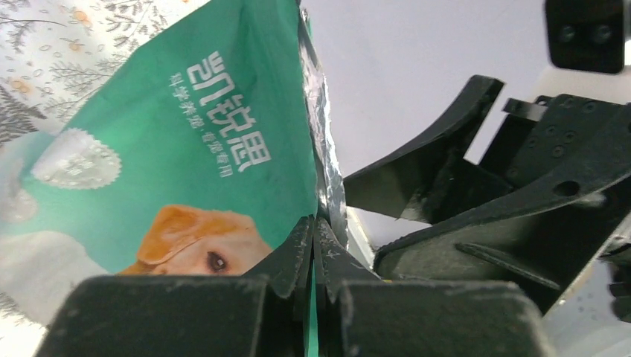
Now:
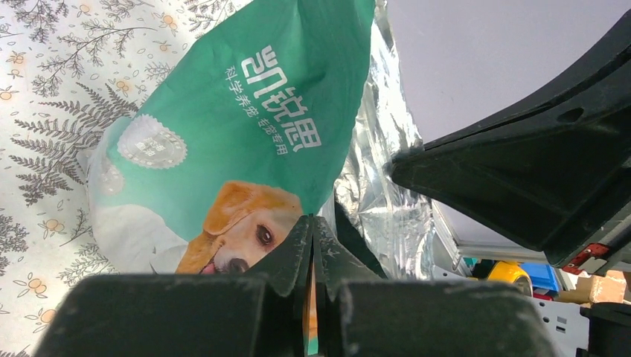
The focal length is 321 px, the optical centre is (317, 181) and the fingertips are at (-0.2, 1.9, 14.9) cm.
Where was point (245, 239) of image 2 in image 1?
[194, 267]
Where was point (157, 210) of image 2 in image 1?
[78, 237]
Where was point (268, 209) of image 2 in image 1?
[220, 235]
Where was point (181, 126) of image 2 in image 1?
[115, 138]
